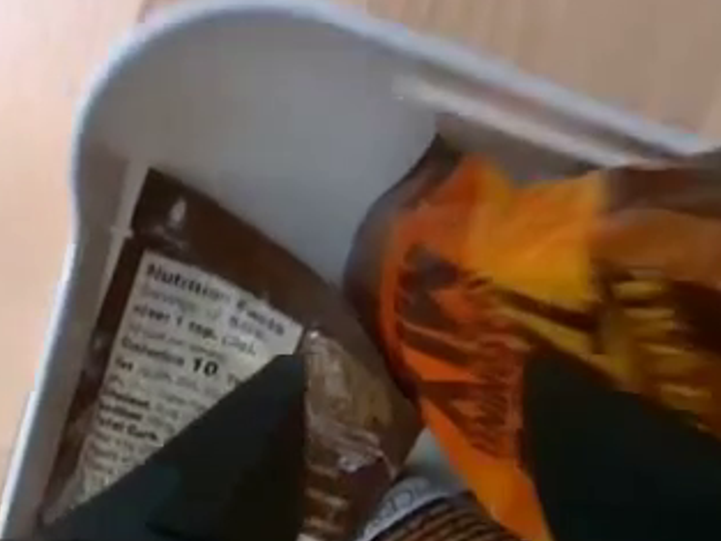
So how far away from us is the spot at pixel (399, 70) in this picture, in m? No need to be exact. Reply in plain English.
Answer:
The estimated depth of the spot at pixel (399, 70) from the camera is 0.17 m.
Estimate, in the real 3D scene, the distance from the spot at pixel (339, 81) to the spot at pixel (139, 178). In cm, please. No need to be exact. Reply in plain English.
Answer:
Taking depth into account, the spot at pixel (339, 81) and the spot at pixel (139, 178) are 5 cm apart.
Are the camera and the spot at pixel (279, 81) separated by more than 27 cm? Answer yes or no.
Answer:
no
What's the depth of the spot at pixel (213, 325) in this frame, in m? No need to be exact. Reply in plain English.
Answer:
The depth of the spot at pixel (213, 325) is 0.18 m.
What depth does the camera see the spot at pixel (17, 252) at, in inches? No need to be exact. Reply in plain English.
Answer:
The estimated depth of the spot at pixel (17, 252) from the camera is 6 in.
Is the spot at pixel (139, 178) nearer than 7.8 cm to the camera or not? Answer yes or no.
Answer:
no
